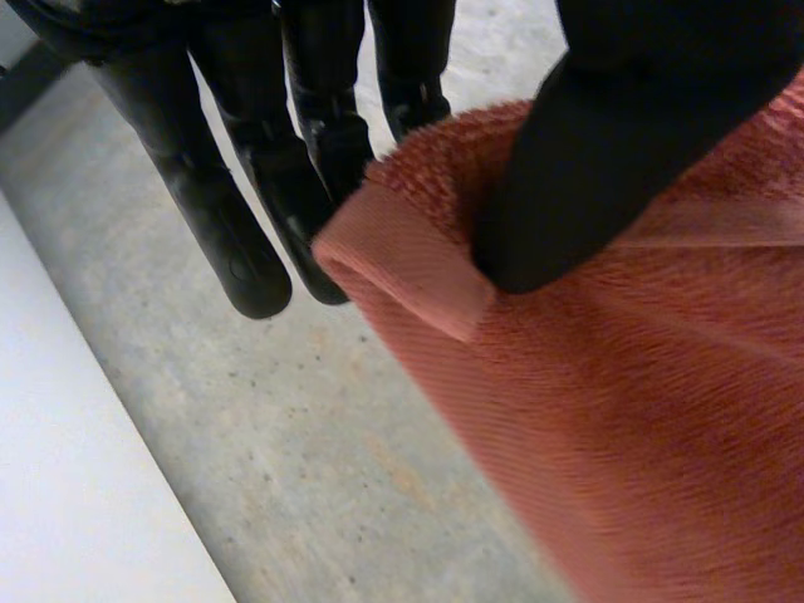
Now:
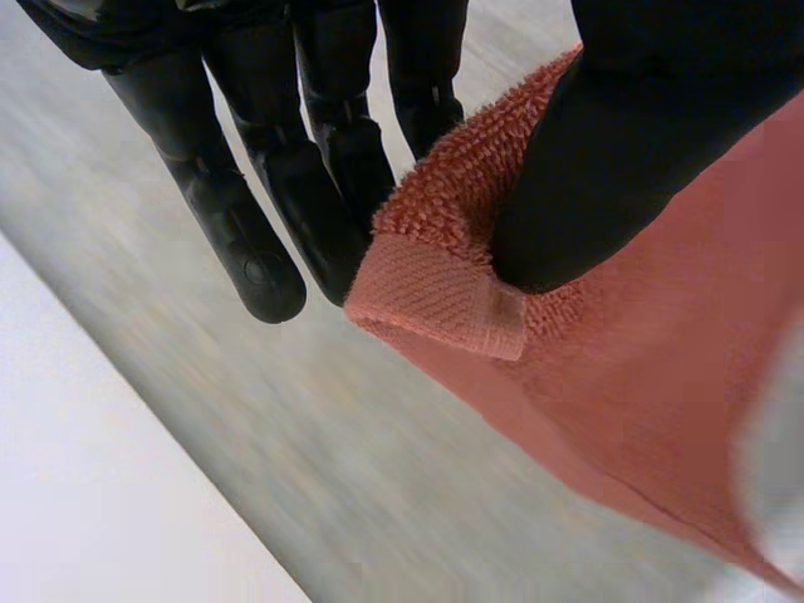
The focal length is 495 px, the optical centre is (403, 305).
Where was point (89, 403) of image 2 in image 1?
out of view
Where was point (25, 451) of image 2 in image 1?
out of view
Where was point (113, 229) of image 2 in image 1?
[254, 449]
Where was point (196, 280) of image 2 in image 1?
[338, 513]
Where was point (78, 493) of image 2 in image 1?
out of view
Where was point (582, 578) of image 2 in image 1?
out of view
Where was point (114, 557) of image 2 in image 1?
out of view
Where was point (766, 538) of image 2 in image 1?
out of view
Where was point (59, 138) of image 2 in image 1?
[210, 353]
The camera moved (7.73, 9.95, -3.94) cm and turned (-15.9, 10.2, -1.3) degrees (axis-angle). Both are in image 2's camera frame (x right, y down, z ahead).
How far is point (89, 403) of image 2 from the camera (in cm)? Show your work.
In image 1: out of view, so can't triangulate
Estimated depth ≈ 56.7 cm
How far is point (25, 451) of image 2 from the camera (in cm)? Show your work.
In image 1: out of view, so can't triangulate
Estimated depth ≈ 55.6 cm
